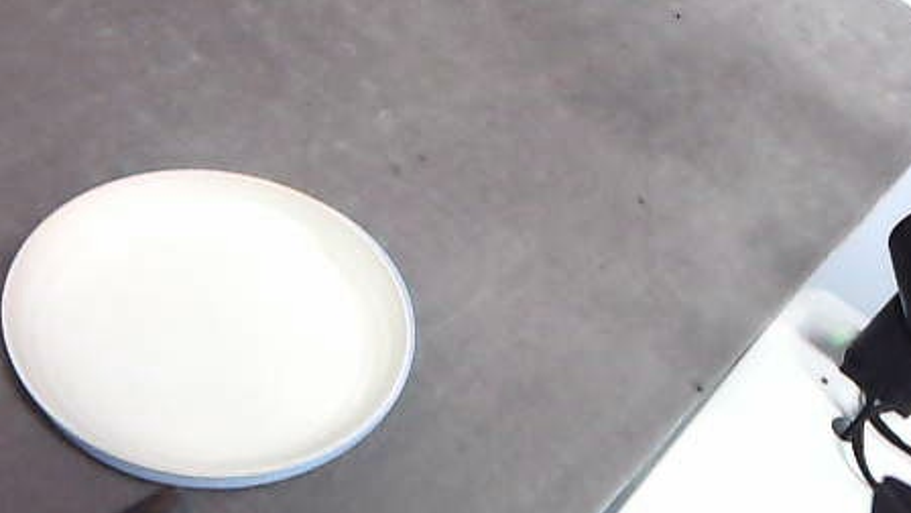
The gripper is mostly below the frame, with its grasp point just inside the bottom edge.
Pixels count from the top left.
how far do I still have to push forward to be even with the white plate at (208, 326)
~36.7 cm
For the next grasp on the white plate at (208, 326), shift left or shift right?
Left
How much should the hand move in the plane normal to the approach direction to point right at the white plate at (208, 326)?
Left by 18.1 cm, down by 12.9 cm
